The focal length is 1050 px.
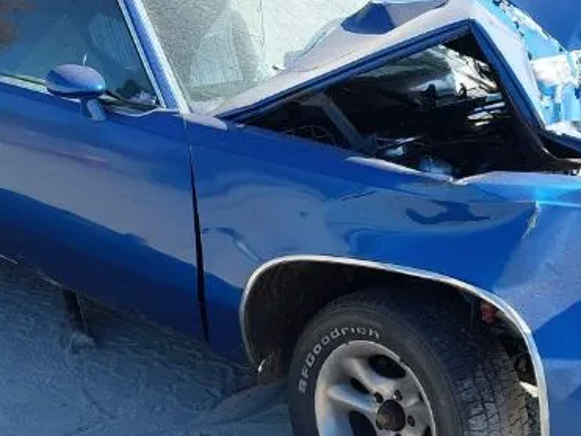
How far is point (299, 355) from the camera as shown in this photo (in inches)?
126

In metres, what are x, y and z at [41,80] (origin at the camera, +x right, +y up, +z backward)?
(-0.93, 0.51, -3.95)

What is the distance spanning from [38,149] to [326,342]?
4.56 ft

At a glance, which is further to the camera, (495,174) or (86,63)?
(86,63)

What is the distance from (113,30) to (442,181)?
1543 millimetres

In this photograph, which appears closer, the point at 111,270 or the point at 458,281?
the point at 458,281

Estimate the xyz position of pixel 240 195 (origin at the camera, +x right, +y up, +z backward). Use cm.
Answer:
(-15, 7, -320)

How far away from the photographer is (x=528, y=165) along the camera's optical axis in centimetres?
343

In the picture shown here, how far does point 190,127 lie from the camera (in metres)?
3.38

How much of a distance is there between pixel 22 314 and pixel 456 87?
2166mm

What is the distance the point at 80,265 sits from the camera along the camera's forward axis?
382 cm

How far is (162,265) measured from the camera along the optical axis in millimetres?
3489

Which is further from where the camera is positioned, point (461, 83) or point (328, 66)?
point (461, 83)

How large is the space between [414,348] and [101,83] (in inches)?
57.2

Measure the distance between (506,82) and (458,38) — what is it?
0.63ft

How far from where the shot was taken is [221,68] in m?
3.74

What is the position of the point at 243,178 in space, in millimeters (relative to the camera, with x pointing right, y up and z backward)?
(-143, 121, -3191)

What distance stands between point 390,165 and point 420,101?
3.19 ft

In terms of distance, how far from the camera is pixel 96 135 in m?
3.60

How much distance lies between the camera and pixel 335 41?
11.1 feet

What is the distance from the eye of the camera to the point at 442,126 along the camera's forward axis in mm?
3813
